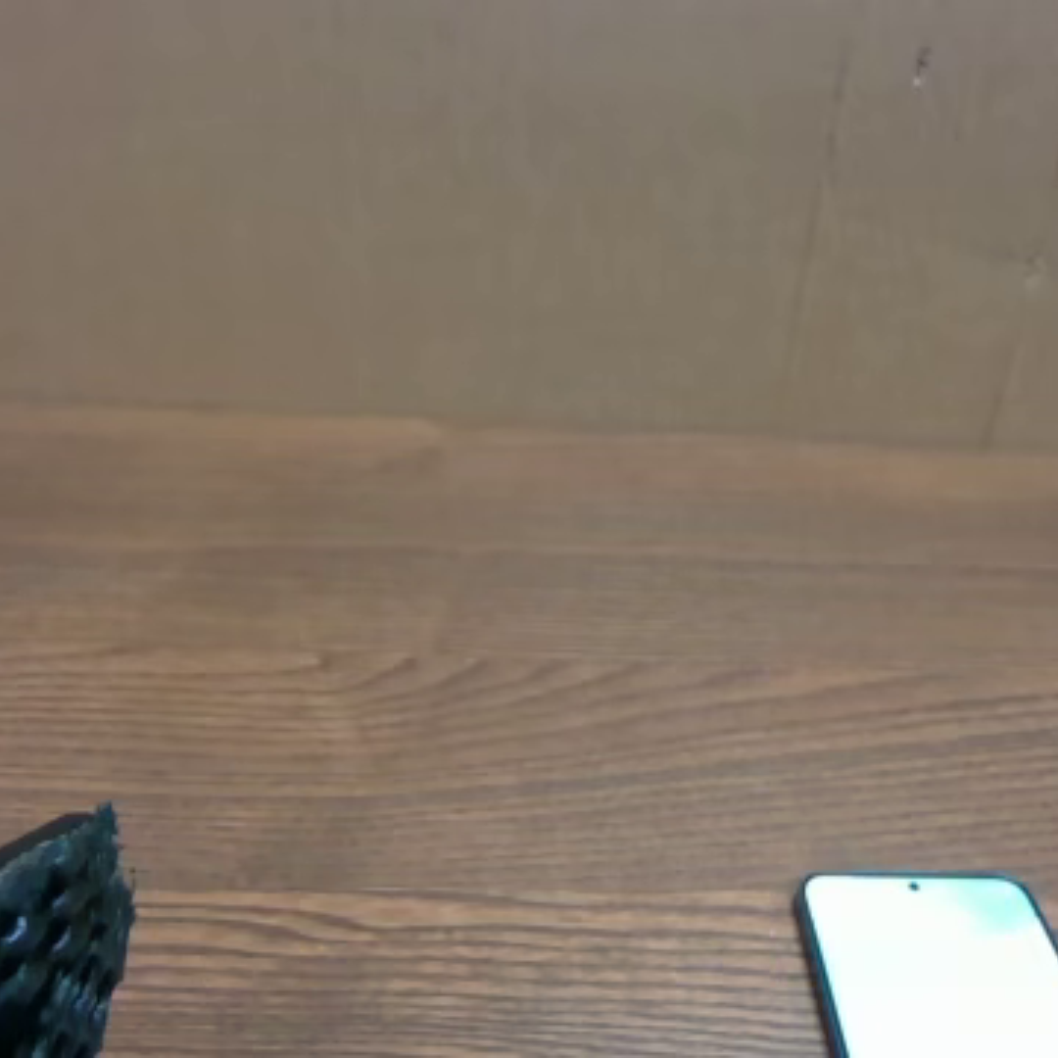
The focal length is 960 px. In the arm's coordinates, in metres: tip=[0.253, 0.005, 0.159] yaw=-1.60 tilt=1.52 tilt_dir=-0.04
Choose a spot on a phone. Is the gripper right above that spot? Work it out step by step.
Phone: at (938, 965)
Spot straight below the gripper: below the image
Offset right in the image ≈ 0.121 m
Offset up in the image ≈ 0.118 m
Image right, in the arm's axes = (cos(yaw), sin(yaw)) = (cos(-1.60), sin(-1.60)) = (-0.029, -1.000)
Image up, in the arm's axes = (-sin(yaw), cos(yaw)) = (1.000, -0.029)
Move = offset right · image right + offset up · image up = 0.121 · (-0.029, -1.000) + 0.118 · (1.000, -0.029) = (0.114, -0.124) m
Target = tip + move = (0.253, 0.005) + (0.114, -0.124) = (0.367, -0.119) m
Length of the move = √(0.114² + (-0.124)²) = 0.168 m
Lined up (within 0.02 m)? 0.168 ≥ 0.02, so no
